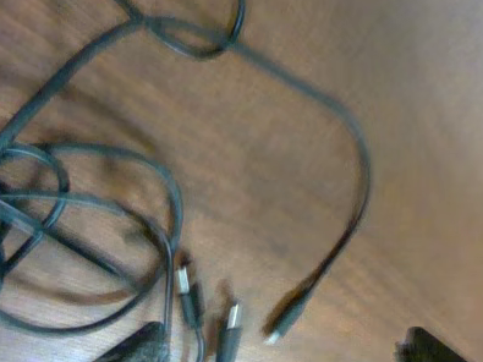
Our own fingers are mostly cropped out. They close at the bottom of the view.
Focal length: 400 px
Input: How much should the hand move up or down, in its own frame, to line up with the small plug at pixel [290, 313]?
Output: 4.1 in down
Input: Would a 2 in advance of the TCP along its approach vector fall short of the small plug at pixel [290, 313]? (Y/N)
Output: Y
